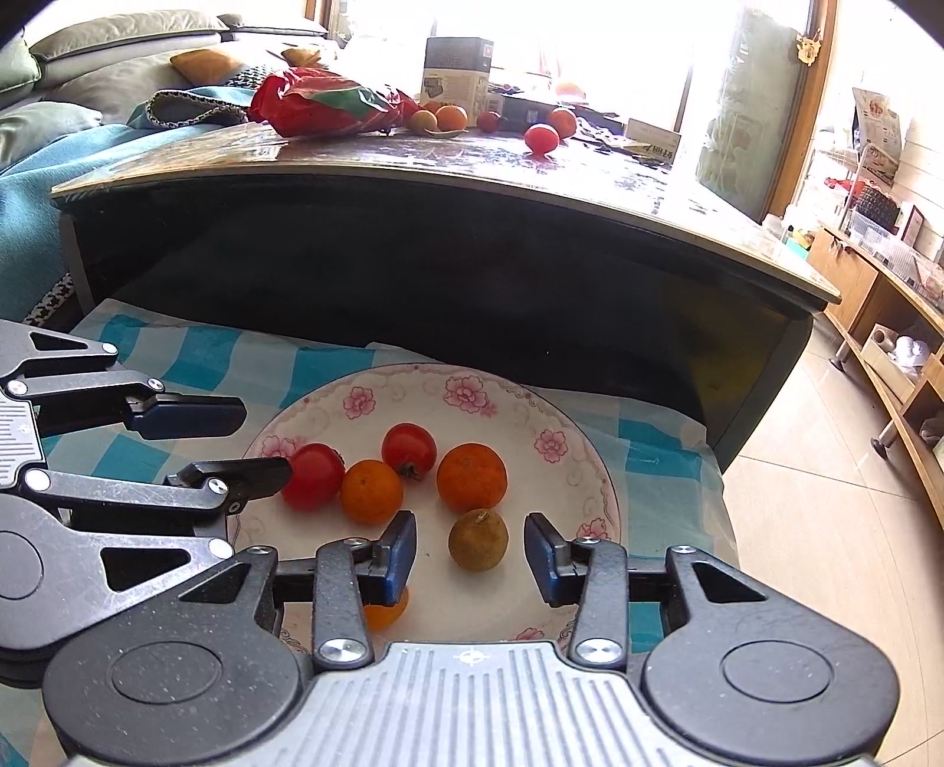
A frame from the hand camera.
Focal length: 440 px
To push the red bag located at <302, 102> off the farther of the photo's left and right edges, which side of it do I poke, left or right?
left

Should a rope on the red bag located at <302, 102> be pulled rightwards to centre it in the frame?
yes

